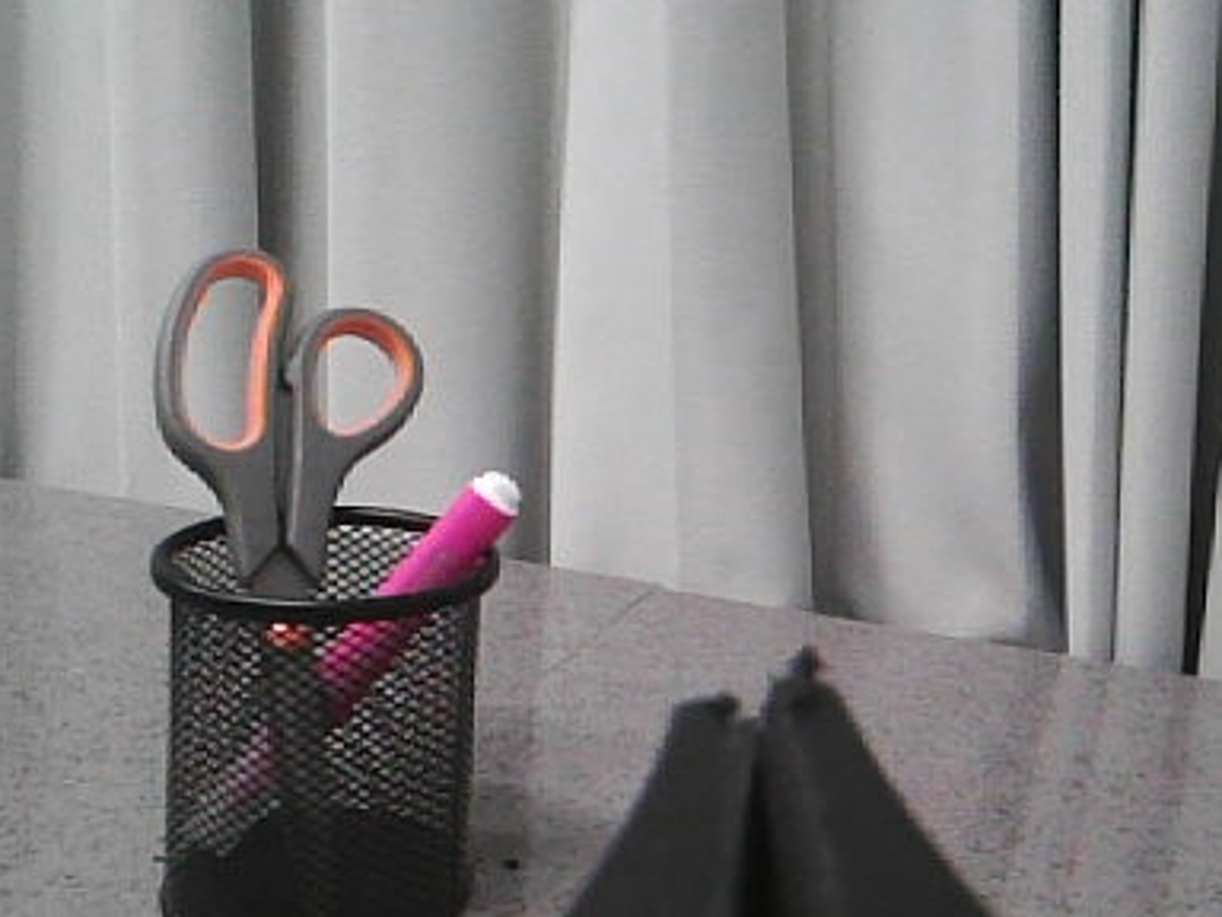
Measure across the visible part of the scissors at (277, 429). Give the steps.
Real size ≈ 6.0 cm
Endpoints: (158, 364), (348, 468)
Size in the image = √((348 - 158)² + (468 - 364)²) = 217 px
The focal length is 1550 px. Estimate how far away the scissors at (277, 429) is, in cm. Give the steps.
Distance from the camera = focal length · real size / size in the image = 1550 · 6.0 / 217 = 42.9 cm
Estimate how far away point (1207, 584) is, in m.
0.696
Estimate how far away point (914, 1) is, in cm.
69.1
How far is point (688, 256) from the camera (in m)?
0.690
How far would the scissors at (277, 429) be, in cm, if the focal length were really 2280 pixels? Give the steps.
Distance from the camera = focal length · real size / size in the image = 2280 · 6.0 / 217 = 63.0 cm
